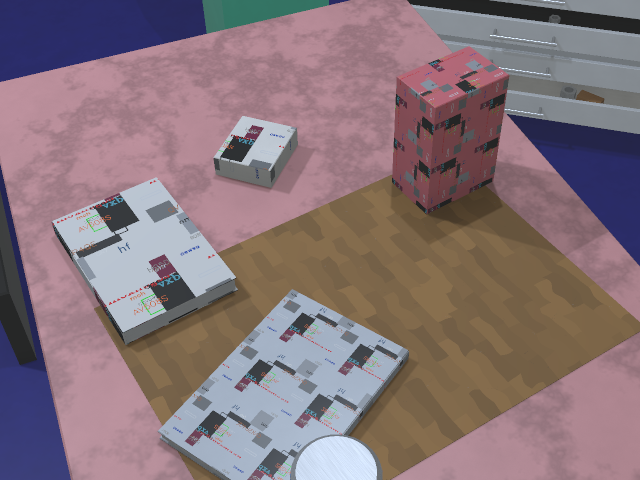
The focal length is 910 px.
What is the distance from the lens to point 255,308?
910 millimetres

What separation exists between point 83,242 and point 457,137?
1.333 ft

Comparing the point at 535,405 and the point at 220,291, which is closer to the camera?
the point at 535,405

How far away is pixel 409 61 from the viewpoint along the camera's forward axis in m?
1.200

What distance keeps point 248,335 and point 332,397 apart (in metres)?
0.108

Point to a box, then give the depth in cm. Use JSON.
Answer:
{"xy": [256, 151], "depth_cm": 103.8}

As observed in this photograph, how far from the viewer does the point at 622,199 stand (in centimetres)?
234.5

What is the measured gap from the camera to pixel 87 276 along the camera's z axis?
36.20 inches

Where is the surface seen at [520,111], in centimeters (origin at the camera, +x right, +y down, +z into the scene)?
(52.5, -33.6, 237.5)

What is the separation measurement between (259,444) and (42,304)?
11.34 inches

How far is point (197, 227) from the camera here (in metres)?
0.993

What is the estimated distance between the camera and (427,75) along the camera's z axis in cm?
92.8

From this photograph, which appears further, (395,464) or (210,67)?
(210,67)

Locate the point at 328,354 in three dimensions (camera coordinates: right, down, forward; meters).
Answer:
(0.008, 0.108, 0.853)

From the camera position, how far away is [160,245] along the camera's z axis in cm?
94.8

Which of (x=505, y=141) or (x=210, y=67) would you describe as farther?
(x=210, y=67)

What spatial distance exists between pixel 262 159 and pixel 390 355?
29.8 centimetres

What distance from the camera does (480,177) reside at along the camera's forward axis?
101.2 cm
